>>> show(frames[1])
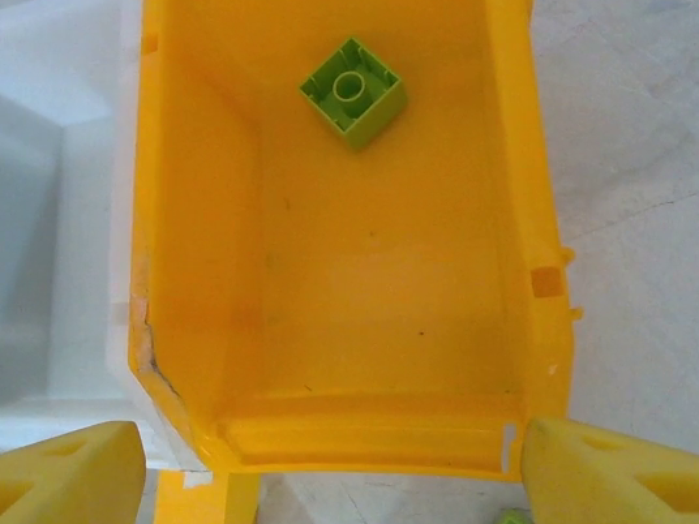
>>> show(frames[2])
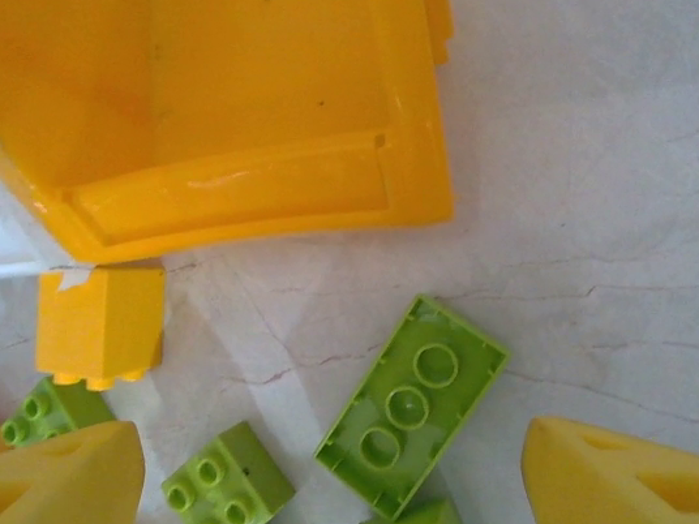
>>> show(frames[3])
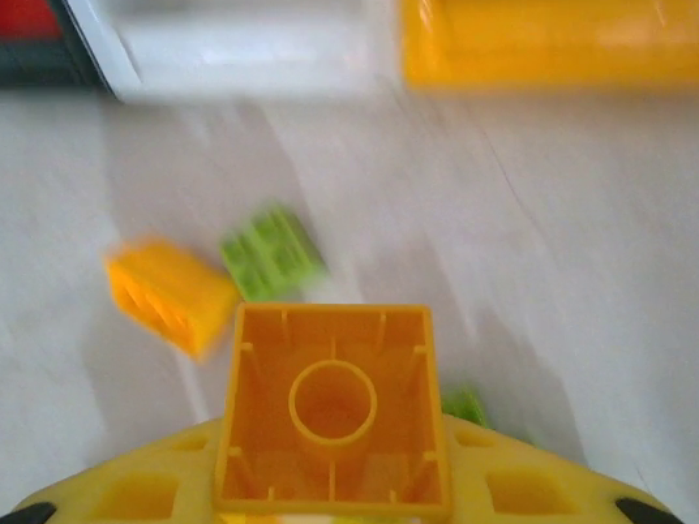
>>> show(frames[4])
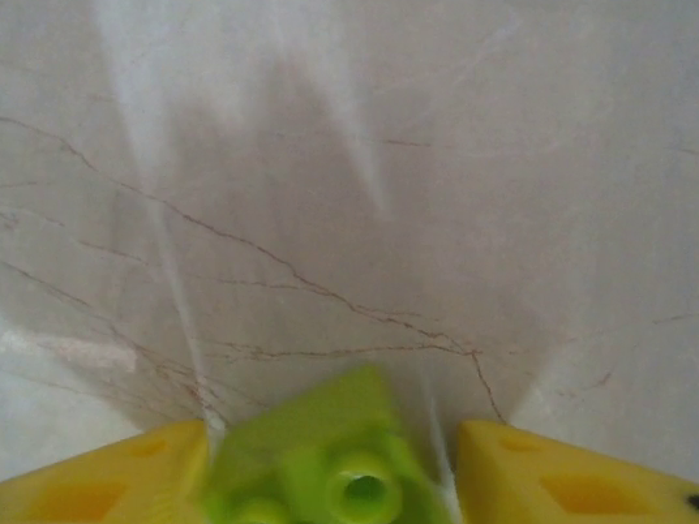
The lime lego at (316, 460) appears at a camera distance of 0.076 m.
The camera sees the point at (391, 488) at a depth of 0.075 m.
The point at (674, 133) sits 0.084 m from the camera.
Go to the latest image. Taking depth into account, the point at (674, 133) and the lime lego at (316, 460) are 0.076 m apart.
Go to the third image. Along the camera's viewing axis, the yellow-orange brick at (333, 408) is 0.086 m out.
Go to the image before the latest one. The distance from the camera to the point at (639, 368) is 0.187 m.
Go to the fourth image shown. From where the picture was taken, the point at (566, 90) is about 0.082 m away.
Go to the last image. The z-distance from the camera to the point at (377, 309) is 0.089 m.
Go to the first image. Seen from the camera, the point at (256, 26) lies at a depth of 0.197 m.
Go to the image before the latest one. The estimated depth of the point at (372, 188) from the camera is 0.212 m.
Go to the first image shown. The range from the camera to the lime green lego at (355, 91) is 0.214 m.
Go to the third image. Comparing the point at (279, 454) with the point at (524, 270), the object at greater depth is the point at (524, 270).
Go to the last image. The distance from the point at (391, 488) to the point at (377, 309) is 0.028 m.
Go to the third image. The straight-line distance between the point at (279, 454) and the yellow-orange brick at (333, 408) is 0.012 m.
